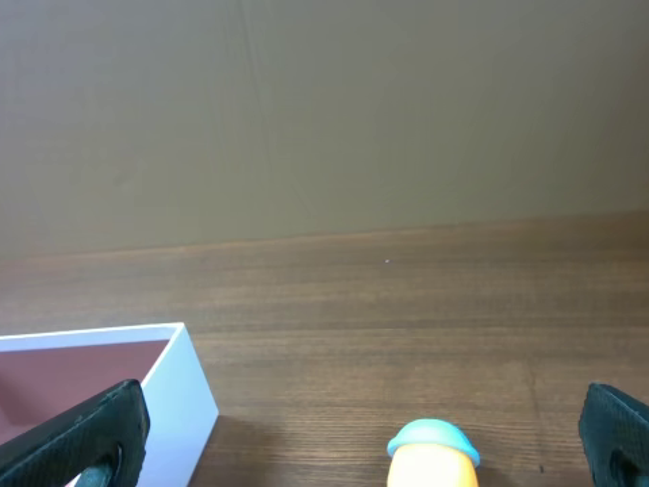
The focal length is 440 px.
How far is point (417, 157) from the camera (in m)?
0.584
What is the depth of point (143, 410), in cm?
9.4
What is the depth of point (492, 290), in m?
0.466
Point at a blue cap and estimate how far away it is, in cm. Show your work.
Location: (427, 432)
Opposite edges: (396, 436), (470, 444)
Span in pixels = √((470 - 396)² + (444 - 436)²) = 74 px
True span ≈ 4.4 cm
Distance from the camera = focal length · true span / span in pixels = 440 · 4.4 / 74 = 26.2 cm
